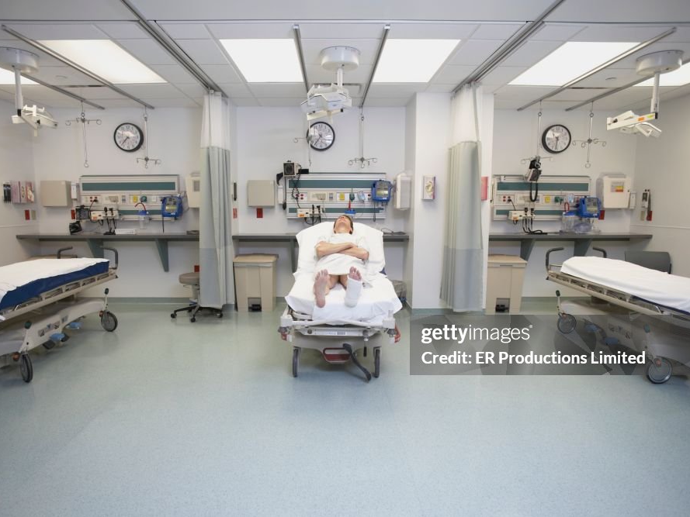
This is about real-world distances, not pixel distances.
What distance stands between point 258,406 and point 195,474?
0.76m

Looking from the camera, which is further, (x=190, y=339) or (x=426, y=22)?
(x=190, y=339)

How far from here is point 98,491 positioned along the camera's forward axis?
6.40 feet

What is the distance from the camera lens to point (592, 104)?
5.45 meters

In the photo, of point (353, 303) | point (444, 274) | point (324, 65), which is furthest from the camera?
point (444, 274)

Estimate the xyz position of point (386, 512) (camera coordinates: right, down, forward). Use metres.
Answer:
(0.20, 1.24, 1.86)

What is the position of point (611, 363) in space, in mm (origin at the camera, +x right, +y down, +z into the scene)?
(2535, 999, 3734)

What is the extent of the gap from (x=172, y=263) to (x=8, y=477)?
402 cm

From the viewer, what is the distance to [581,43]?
3.56 meters

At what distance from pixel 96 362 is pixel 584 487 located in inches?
156

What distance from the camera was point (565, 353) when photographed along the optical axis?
3968 mm

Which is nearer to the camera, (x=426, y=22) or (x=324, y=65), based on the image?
(x=426, y=22)

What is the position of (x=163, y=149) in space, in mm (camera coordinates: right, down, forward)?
(-2730, -1644, 5648)

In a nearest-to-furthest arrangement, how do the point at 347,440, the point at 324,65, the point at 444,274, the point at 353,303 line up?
the point at 347,440 → the point at 353,303 → the point at 324,65 → the point at 444,274

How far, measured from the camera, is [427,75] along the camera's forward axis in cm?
440

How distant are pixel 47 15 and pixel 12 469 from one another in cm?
318

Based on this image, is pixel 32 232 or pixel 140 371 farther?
pixel 32 232

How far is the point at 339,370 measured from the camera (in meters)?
3.47

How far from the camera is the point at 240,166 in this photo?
565 cm

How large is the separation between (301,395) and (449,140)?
367 centimetres

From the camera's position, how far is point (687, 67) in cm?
422

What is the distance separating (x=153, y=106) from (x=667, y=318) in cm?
644

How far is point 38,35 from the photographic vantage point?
3.19 m
